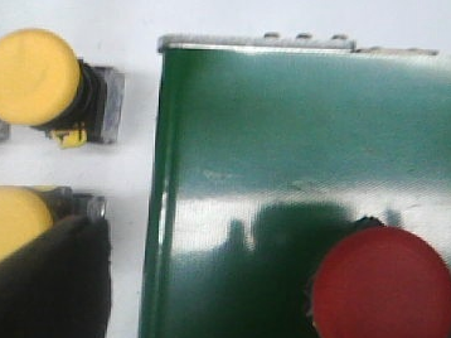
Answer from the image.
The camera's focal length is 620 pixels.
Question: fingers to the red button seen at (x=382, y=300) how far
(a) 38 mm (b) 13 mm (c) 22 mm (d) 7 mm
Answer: a

